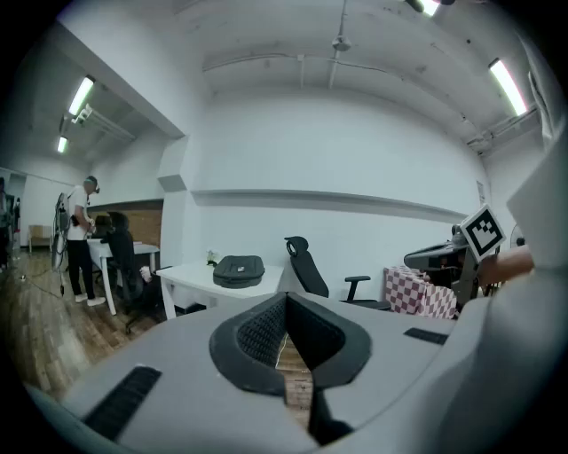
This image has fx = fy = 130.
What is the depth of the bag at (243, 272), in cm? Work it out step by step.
Actual size ≈ 30.9 cm
Endpoints: (213, 272), (264, 272)
Apparent size = 264 − 213 = 51 px
Distance from the camera = focal length × actual size / apparent size = 130 × 30.9 / 51 = 78.8 cm
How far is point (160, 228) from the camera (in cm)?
141.5
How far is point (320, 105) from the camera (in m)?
1.252
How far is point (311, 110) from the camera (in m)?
1.257
